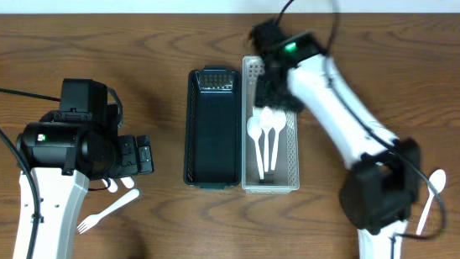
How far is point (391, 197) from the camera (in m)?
0.52
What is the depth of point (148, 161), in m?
0.64
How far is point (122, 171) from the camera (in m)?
0.62
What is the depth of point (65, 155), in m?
0.43
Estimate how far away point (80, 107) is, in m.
0.51
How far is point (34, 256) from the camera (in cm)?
40.1
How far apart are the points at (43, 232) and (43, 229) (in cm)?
0.3
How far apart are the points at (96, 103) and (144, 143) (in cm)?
13.5
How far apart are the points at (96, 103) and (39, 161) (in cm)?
13.0
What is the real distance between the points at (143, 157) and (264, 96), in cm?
27.7
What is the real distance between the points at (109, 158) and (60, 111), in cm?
10.0
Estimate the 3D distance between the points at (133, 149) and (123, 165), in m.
0.03
